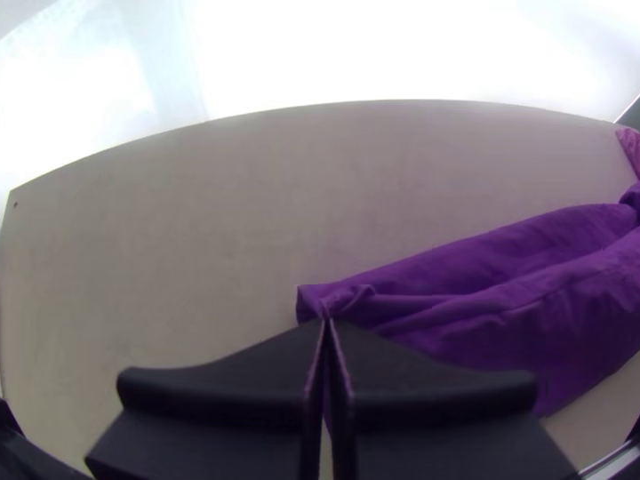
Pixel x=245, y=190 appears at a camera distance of 23 cm.
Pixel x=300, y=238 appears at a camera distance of 22 cm.
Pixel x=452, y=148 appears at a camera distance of 27 cm.
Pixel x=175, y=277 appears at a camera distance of 20 cm.
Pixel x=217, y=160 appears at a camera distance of 24 cm.
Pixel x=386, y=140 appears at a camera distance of 27 cm.
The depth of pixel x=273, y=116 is 27 cm.
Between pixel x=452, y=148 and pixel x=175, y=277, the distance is 27 cm.
